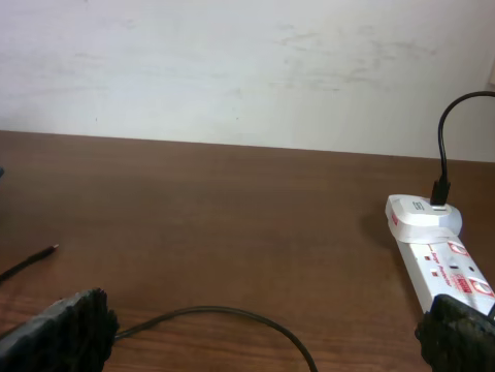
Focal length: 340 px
Work out how far left or right the white adapter at (425, 225) is from the claw. No need to be exact. Answer in a sentence. It comes to 16 cm right.
How far does the hand need to go straight ahead to be even with the white adapter at (425, 225)? No need to be exact. Tell me briefly. About 23 cm.
